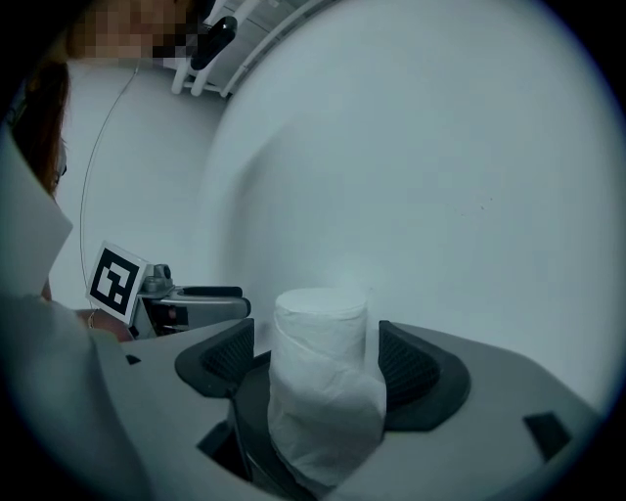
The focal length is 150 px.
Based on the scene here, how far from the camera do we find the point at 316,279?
15.6cm

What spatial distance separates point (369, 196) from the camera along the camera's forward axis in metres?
0.12

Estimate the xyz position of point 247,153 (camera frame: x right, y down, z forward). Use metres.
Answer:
(-0.162, -0.238, 0.309)

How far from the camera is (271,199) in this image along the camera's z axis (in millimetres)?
221

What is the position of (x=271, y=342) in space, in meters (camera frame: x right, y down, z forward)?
(-0.068, 0.150, 0.210)

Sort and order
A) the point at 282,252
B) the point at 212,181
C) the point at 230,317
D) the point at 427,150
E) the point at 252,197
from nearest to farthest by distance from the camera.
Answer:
the point at 427,150 → the point at 230,317 → the point at 282,252 → the point at 252,197 → the point at 212,181

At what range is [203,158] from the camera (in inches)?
32.46

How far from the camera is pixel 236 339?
0.06m

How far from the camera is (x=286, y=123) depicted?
0.21m

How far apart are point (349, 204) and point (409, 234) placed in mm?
60

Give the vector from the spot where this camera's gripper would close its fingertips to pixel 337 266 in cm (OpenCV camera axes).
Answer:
(3.0, -3.7, 3.4)

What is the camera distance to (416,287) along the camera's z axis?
0.10 m

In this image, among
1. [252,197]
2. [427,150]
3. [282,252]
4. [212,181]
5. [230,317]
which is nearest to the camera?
[427,150]

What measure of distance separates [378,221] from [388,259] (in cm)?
3.3

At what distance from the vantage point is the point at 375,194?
0.390 ft

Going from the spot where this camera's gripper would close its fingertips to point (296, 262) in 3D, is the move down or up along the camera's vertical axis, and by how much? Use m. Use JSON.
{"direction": "up", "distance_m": 0.037}

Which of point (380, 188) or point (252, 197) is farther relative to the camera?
point (252, 197)

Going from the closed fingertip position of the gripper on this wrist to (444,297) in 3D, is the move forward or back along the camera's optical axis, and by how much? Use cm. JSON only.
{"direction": "back", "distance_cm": 2.5}

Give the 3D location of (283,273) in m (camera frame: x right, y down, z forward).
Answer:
(-0.041, 0.032, 0.193)

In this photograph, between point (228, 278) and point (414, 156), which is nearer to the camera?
point (414, 156)

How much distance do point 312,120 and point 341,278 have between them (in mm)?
218

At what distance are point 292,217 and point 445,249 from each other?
0.530ft

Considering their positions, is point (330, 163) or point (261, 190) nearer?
point (330, 163)

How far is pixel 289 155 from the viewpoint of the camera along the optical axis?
7.88 inches

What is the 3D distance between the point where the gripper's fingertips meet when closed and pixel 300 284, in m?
0.07

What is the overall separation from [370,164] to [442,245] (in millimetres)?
92

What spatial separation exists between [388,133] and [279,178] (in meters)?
0.16
